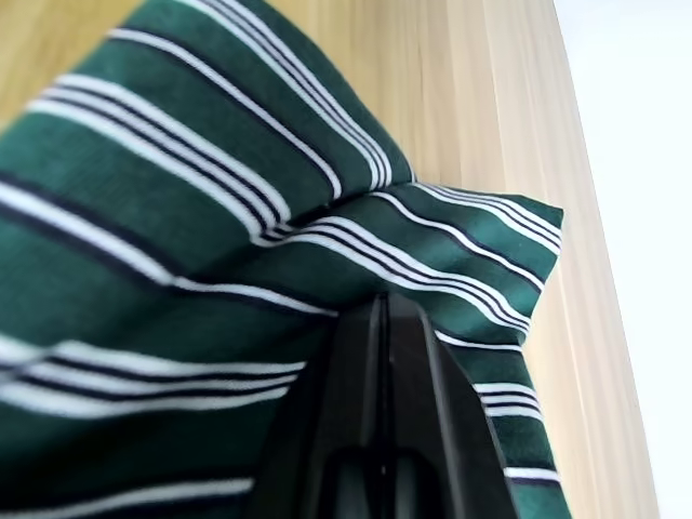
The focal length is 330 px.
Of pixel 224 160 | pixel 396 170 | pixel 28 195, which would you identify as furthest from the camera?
pixel 396 170

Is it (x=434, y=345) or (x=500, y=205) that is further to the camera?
(x=500, y=205)

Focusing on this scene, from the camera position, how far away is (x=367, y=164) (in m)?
0.114

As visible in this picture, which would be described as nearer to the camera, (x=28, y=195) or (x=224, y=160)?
(x=28, y=195)

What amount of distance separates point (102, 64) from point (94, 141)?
0.018 metres

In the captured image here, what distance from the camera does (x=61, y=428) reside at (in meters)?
0.066

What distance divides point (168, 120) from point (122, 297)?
4.1cm

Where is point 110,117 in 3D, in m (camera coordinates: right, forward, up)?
(-0.051, 0.069, 0.034)

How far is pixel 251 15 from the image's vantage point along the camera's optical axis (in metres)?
0.087

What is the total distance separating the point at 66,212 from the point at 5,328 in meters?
0.024

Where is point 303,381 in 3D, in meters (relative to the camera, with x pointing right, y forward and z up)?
(-0.010, 0.070, -0.022)

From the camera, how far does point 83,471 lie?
68 mm

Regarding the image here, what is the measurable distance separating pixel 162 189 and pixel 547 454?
0.443 ft

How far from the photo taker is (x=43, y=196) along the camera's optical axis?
6.2 centimetres

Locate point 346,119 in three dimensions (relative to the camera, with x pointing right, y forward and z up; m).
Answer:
(-0.001, 0.107, 0.051)

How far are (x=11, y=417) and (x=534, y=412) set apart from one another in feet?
0.448

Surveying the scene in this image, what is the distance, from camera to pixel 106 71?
2.75 inches

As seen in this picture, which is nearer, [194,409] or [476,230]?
[194,409]

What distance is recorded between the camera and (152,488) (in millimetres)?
69

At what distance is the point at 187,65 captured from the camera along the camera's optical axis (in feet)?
0.260

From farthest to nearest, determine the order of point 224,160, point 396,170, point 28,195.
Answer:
1. point 396,170
2. point 224,160
3. point 28,195

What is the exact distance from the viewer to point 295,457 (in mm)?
56

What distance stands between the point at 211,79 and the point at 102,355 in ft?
0.227
